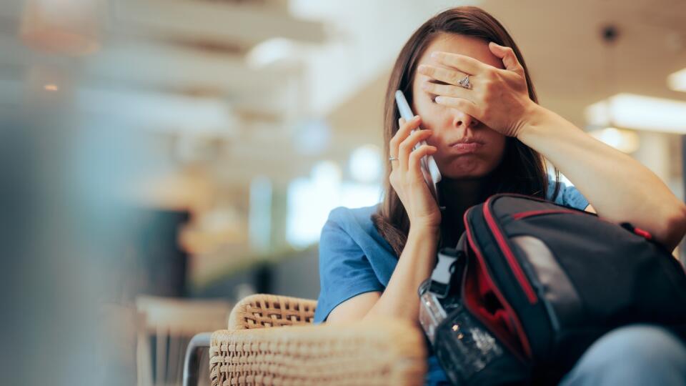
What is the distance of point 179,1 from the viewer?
20.3 ft

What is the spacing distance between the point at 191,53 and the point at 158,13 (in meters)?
1.37

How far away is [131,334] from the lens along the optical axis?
1.91 meters

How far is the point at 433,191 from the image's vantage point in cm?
108

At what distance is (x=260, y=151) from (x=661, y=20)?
6.43 m

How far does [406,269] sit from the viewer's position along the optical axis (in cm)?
94

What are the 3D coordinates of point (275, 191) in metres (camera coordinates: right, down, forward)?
(-1.11, -0.03, 11.68)

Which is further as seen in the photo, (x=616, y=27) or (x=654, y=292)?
(x=616, y=27)

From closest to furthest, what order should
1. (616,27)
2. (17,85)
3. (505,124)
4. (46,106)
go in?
(46,106), (505,124), (17,85), (616,27)

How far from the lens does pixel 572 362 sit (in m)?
0.70

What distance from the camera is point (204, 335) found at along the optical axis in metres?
1.13

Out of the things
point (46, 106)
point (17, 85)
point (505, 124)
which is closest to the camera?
point (46, 106)

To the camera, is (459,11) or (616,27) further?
(616,27)

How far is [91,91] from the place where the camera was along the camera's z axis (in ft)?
26.1

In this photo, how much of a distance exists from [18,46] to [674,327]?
19.0 ft

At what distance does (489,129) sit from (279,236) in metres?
10.4

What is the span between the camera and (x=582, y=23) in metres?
5.31

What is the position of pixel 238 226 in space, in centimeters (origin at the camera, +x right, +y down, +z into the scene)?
(-165, 53, 1118)

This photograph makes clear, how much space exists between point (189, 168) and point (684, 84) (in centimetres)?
725

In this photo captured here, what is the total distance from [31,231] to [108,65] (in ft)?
24.6

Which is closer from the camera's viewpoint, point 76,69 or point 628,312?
point 628,312

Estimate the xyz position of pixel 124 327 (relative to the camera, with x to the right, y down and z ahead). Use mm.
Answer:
(-528, 324, 1710)

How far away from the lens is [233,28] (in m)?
6.33
